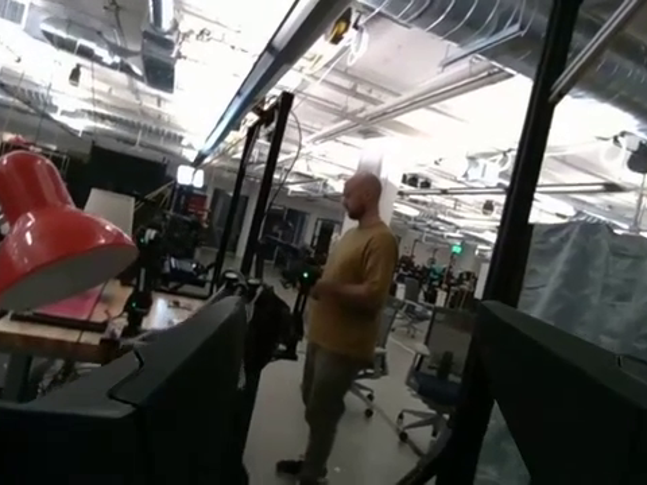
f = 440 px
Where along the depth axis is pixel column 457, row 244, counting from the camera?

The camera is 531.1 cm from pixel column 457, row 244.

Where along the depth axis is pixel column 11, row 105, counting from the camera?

The camera is 519.8 cm from pixel column 11, row 105.

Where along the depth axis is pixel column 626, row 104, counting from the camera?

The camera is 291.8 cm from pixel column 626, row 104.

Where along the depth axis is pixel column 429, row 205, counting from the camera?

The camera is 563.1 cm from pixel column 429, row 205.

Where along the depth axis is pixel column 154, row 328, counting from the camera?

The camera is 169.5 cm from pixel column 154, row 328.

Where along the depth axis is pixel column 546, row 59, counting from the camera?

The camera is 69.1 cm from pixel column 546, row 59.

